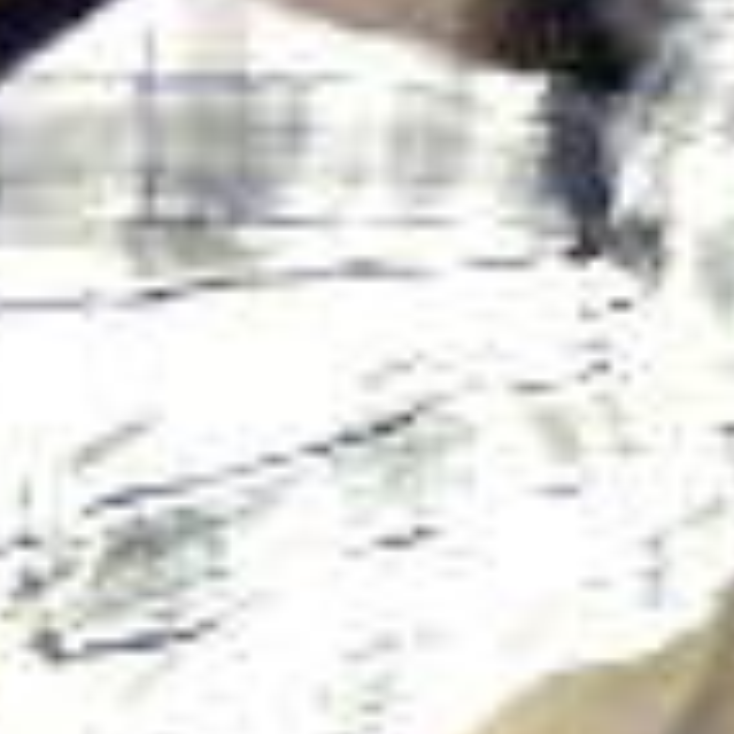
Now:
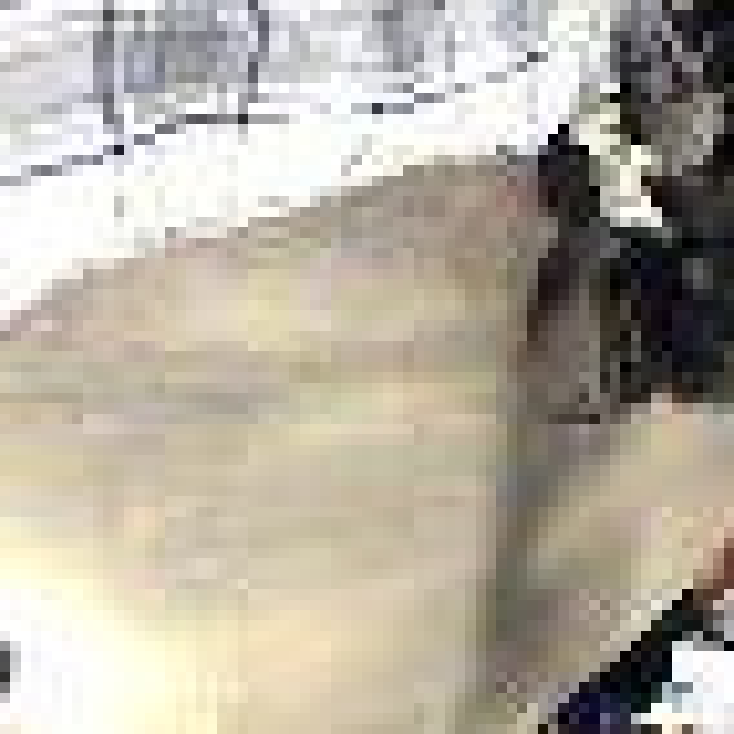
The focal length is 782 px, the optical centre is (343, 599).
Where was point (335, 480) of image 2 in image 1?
out of view
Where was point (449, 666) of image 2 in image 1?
out of view
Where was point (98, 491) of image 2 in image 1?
out of view
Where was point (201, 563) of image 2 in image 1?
out of view
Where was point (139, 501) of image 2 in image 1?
out of view
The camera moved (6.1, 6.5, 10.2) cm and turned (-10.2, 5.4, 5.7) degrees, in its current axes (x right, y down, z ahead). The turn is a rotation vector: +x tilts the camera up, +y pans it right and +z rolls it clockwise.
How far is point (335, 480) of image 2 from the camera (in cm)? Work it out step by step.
In image 1: out of view, so can't triangulate
Depth by eye ≈ 26.9 cm
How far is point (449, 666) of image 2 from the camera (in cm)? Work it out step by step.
In image 1: out of view, so can't triangulate
Depth by eye ≈ 38.1 cm
